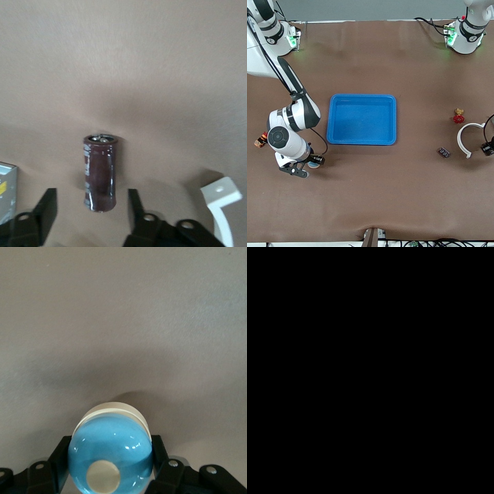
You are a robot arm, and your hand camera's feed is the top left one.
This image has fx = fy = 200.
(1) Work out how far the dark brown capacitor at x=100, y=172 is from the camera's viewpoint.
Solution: 16.2 cm
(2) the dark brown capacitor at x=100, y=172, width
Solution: 2.5 cm
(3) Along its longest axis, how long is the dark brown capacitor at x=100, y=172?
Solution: 6.5 cm
